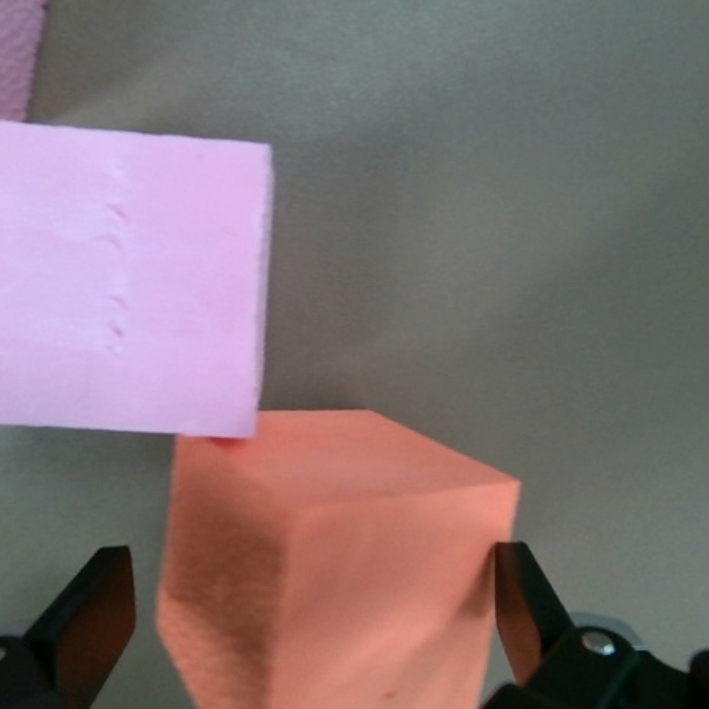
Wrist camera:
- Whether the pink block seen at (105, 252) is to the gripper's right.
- No
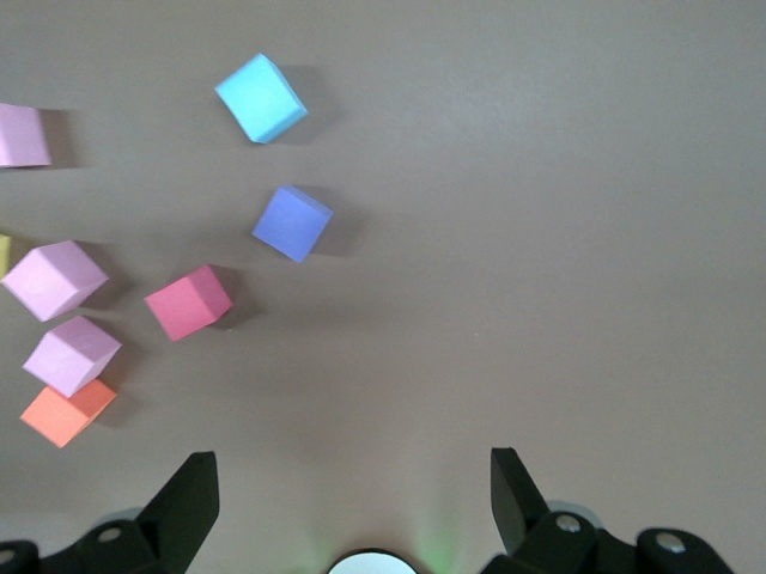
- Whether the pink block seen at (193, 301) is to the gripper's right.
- No
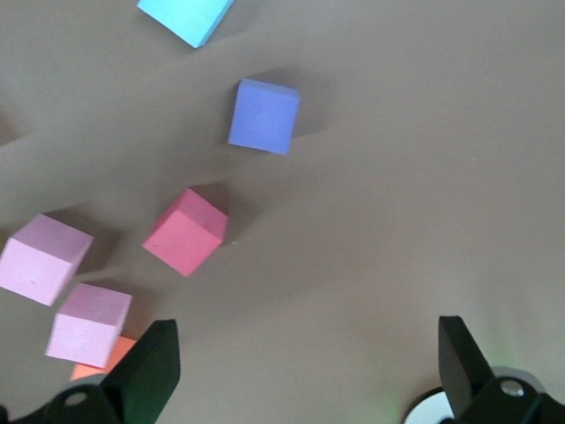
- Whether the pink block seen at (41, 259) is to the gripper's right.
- No
